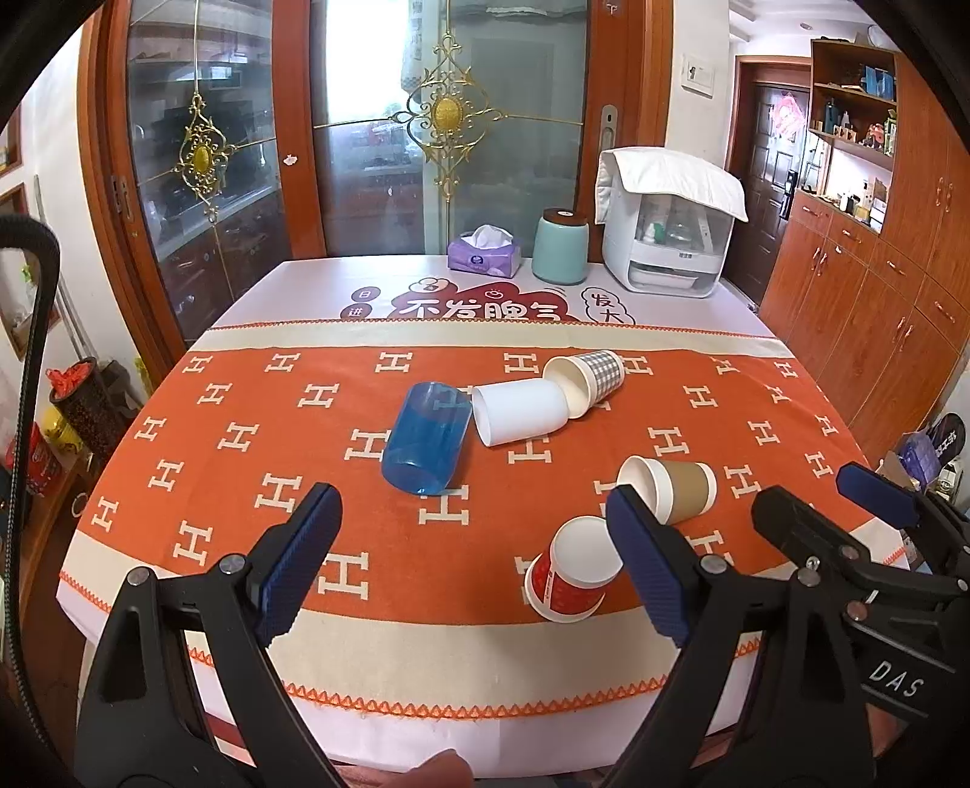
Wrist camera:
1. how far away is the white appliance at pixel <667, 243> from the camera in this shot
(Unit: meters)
I'd say 0.645 m.
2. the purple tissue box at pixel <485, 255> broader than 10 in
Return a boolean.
false
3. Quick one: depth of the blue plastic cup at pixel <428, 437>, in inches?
Its depth is about 13.7 in.
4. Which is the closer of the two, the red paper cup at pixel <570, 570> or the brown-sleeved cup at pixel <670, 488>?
The nearer one is the red paper cup.
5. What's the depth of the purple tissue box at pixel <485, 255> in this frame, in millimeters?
728 mm or so.
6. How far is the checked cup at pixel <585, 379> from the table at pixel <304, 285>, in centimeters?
Looks like 61.8 cm.
